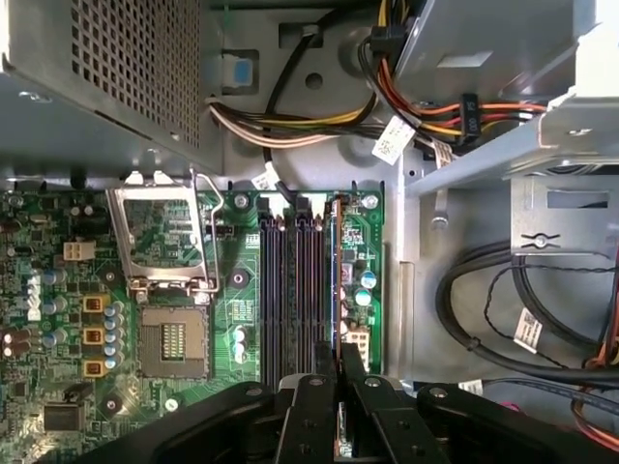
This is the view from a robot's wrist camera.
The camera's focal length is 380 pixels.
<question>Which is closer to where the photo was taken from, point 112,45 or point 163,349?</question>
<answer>point 112,45</answer>
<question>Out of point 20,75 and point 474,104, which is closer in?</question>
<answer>point 20,75</answer>
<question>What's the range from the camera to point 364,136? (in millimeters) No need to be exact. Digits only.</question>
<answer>209</answer>
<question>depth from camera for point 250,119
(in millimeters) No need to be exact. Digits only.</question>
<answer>206</answer>
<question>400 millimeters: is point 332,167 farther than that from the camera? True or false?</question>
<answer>False.</answer>
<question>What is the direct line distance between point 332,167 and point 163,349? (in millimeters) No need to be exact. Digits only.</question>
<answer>143</answer>
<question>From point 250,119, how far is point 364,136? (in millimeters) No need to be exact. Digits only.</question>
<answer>63</answer>
